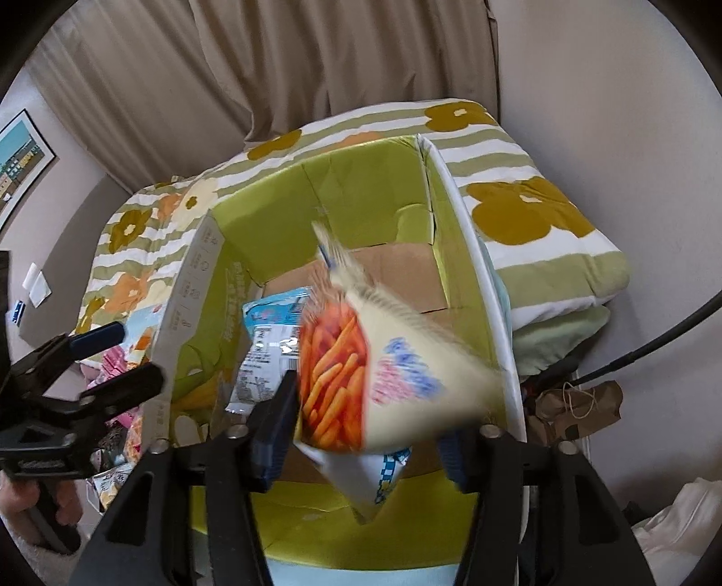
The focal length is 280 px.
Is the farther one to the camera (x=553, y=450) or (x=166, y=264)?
(x=166, y=264)

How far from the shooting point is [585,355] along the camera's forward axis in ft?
1.73

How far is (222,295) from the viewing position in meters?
0.28

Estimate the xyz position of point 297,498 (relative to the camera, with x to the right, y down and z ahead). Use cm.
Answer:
(-5.2, 15.5, 18.2)

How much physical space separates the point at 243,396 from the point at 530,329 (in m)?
0.45

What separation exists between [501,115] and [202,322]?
53.84 inches

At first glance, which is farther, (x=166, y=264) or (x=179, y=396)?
(x=166, y=264)

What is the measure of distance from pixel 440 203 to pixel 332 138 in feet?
2.84

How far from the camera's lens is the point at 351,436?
0.09m

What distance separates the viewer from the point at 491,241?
0.44 metres

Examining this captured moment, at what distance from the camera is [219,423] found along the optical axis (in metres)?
0.23

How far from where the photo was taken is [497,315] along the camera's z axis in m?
0.12

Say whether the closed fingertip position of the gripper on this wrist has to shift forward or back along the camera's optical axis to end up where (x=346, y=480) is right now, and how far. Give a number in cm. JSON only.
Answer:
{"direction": "back", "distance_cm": 1.9}

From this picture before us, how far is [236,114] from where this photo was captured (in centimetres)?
101.9

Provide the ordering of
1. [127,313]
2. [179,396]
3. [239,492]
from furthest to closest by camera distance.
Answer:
[127,313], [179,396], [239,492]

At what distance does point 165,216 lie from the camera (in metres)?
1.03

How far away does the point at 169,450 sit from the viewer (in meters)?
0.06

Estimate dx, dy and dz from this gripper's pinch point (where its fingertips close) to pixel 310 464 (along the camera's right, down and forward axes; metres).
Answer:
(-0.047, 0.105, 0.089)

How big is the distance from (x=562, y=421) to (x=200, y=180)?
1.60 metres

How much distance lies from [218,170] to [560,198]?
1279 millimetres

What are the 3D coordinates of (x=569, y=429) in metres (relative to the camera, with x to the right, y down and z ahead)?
(0.514, 0.301, 0.492)

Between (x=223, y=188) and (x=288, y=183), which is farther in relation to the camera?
(x=223, y=188)

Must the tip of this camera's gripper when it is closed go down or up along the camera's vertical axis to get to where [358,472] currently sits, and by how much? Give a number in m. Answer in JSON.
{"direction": "down", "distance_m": 0.037}

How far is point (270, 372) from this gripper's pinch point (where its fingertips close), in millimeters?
112

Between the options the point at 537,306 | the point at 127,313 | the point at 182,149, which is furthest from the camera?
the point at 182,149

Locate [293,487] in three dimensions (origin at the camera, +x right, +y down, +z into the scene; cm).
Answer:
(-6.0, 15.8, 20.2)

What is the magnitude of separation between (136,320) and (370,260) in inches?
19.74
